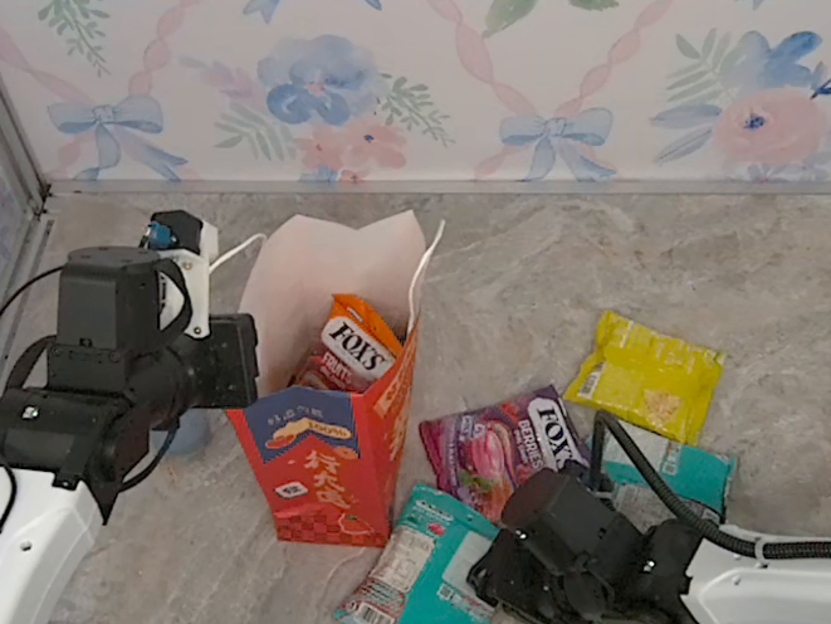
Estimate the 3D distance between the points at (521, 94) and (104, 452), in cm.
76.9
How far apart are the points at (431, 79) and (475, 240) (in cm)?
20.5
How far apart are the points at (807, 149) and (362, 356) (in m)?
0.707
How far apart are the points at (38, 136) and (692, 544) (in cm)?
95.9
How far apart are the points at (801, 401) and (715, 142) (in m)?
0.370
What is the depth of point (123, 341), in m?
0.585
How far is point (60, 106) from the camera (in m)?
1.170
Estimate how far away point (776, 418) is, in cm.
101.7
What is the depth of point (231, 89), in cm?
115.6
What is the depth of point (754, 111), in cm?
118.7
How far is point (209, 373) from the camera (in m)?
0.678
